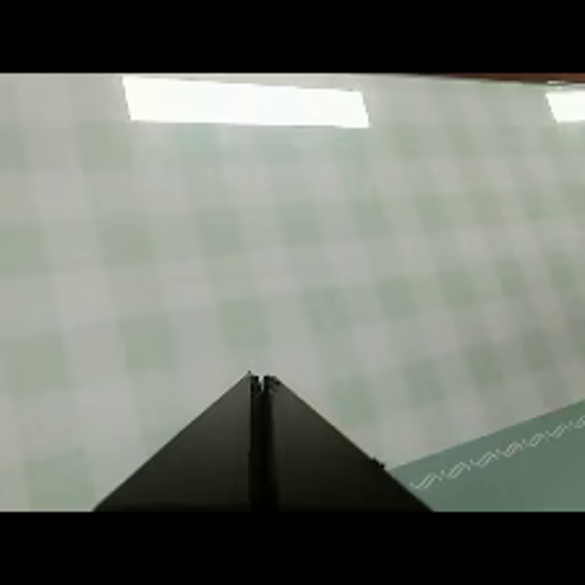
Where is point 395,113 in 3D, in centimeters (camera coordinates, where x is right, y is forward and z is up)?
(12.6, 64.3, 19.4)

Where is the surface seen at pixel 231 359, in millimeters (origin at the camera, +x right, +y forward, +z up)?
(-31, 473, -42)

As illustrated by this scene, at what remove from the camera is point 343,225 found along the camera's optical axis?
564 mm

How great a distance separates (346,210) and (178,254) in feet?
0.565

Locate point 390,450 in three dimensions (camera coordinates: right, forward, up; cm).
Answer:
(9.6, 50.9, -12.0)

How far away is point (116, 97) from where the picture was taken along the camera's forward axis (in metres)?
0.500

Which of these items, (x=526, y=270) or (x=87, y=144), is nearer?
(x=87, y=144)

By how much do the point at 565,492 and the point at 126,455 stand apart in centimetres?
40.6

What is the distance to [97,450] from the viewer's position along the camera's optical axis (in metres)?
0.409

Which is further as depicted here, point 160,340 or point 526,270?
point 526,270

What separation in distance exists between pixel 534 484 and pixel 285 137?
385mm

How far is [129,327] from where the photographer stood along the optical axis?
446 millimetres

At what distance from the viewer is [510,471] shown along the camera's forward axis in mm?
557

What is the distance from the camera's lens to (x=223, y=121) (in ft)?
1.774

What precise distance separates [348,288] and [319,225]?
0.061 meters

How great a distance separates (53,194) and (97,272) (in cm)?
6.6

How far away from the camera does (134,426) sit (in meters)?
0.425

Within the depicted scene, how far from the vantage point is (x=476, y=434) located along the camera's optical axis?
554 mm

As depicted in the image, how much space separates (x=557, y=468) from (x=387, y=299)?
22.7 cm

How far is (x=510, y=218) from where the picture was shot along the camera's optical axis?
2.200ft

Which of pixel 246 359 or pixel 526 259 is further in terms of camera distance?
pixel 526 259
